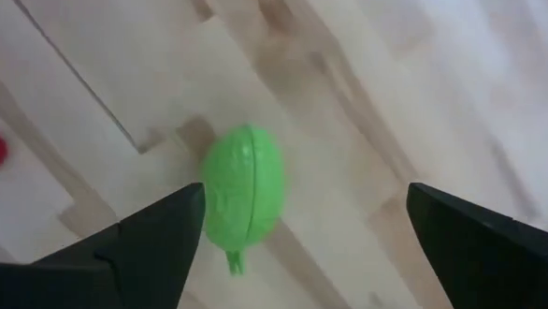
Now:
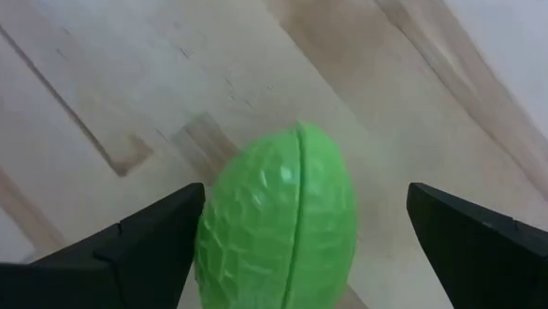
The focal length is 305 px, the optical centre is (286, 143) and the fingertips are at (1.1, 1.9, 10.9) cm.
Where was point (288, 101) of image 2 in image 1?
[252, 110]
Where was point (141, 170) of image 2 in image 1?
[155, 150]
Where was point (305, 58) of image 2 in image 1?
[265, 86]
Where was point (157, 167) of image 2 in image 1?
[166, 148]
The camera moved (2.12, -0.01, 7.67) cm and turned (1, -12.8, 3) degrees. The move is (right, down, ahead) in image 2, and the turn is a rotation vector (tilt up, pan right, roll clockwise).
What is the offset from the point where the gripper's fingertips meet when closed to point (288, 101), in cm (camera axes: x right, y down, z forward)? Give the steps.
Same point in image 1: (252, 110)
Lens distortion: small
Corrected for the turn = (252, 110) rotated by (-1, 12.8, -3) degrees = (319, 115)
Disparity in x = 319 − 288 = 31 px
Pixels from centre = 319 − 286 = 33 px
Depth = (focal length × move right − pixels from centre × move ahead) ÷ disparity = (305 × 2.12 − 33 × 7.67) ÷ 31 = (646.6 − 253.11) ÷ 31 = 393.49 ÷ 31 = 12.7 cm
Right of the camera = (x − centre x) × depth ÷ focal length = (288 − 286) × 12.7 ÷ 305 = 0.1 cm
Down from the camera = (y − centre y) × depth ÷ focal length = (101 − 143) × 12.7 ÷ 305 = -1.7 cm
From the fingertips = (right, down, depth) − fingertips = (0.1, -1.7, 12.7) − (1.1, 1.9, 10.9) = (-1.0, -3.6, 1.8) cm
If I closed now, would that point be between the fingertips? no
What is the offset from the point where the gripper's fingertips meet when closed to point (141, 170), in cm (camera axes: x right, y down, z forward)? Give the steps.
Same point in image 1: (155, 150)
Lens distortion: small
Corrected for the turn = (155, 150) rotated by (-1, 12.8, -3) degrees = (230, 159)
Disparity in x = 230 − 141 = 89 px
Pixels from centre = 230 − 286 = -56 px
Depth = (focal length × move right − pixels from centre × move ahead) ÷ disparity = (305 × 2.12 − (-56) × 7.67) ÷ 89 = (646.6 − (-429.52)) ÷ 89 = 1076.12 ÷ 89 = 12.1 cm
Right of the camera = (x − centre x) × depth ÷ focal length = (141 − 286) × 12.1 ÷ 305 = -5.8 cm
Down from the camera = (y − centre y) × depth ÷ focal length = (170 − 143) × 12.1 ÷ 305 = 1.1 cm
From the fingertips = (right, down, depth) − fingertips = (-5.8, 1.1, 12.1) − (1.1, 1.9, 10.9) = (-6.9, -0.8, 1.2) cm
If I closed now, would that point be between the fingertips? no
